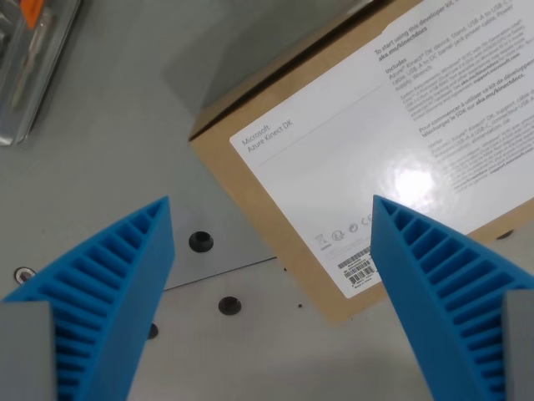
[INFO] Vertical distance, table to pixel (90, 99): 0.000 m
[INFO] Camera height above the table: 0.325 m
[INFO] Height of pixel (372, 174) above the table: 0.062 m
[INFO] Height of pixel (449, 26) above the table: 0.061 m
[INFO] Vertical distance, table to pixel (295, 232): 0.062 m
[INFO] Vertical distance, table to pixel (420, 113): 0.062 m
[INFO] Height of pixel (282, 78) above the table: 0.061 m
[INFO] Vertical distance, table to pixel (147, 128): 0.000 m
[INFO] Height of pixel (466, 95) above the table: 0.062 m
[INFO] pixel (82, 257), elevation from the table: 0.231 m
